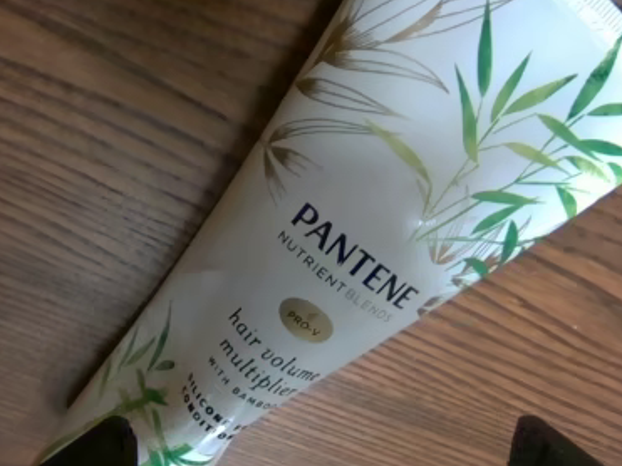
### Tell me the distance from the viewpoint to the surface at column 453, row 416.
18.7 cm.

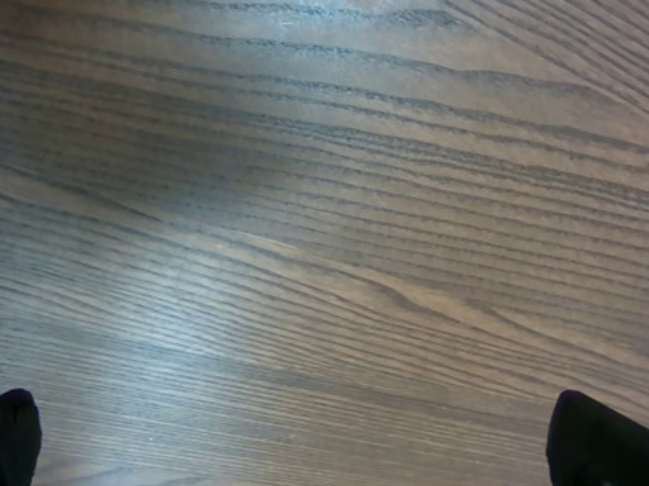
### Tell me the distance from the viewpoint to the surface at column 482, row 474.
36.0 cm.

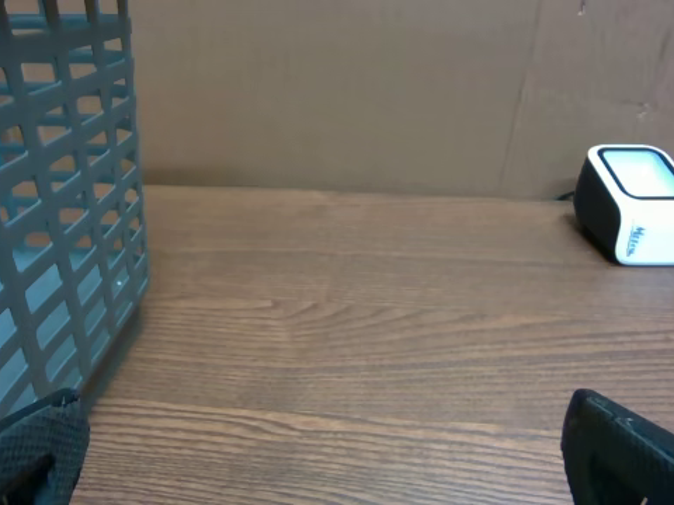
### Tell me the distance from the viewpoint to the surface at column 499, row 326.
38.5 cm.

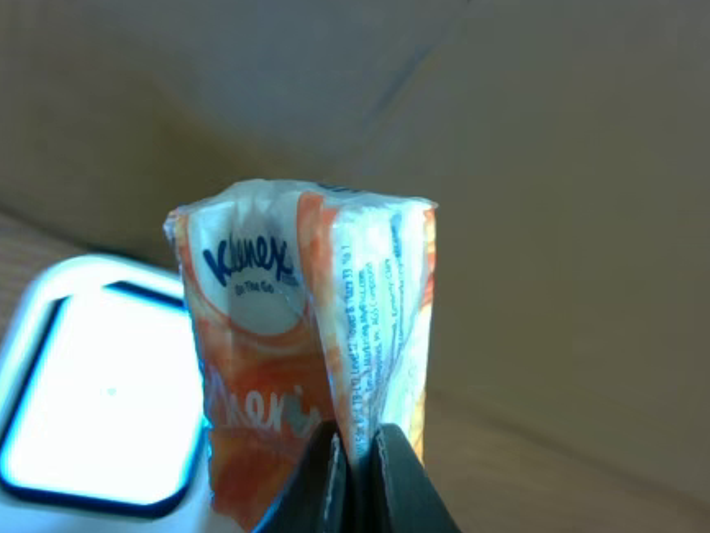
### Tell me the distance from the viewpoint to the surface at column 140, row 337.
21.1 cm.

